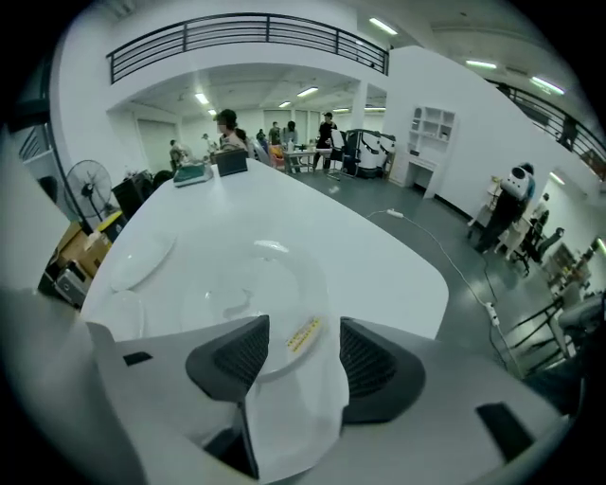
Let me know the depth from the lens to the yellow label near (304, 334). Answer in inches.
4.8

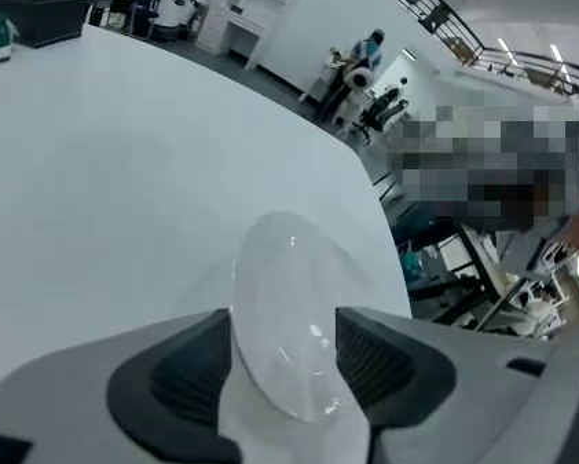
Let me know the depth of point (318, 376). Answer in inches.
6.9

